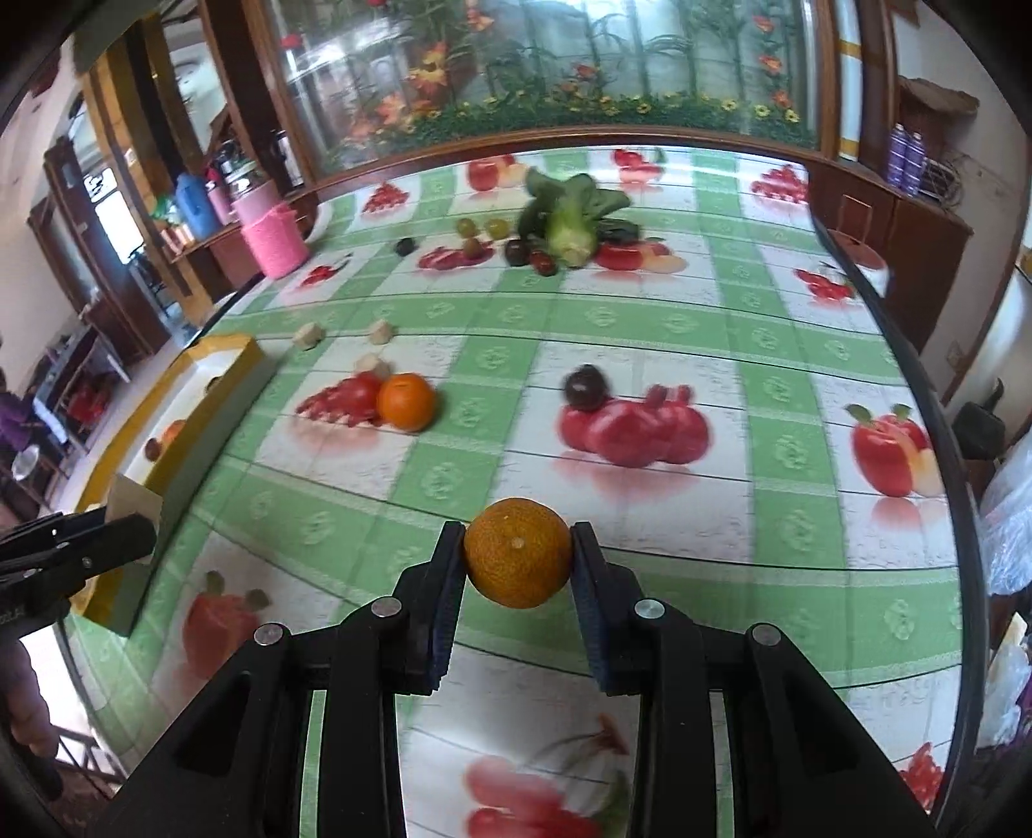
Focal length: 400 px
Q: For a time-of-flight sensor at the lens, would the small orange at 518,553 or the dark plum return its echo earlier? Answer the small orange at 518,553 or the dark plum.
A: The small orange.
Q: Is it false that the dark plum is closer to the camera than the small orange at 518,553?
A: Yes.
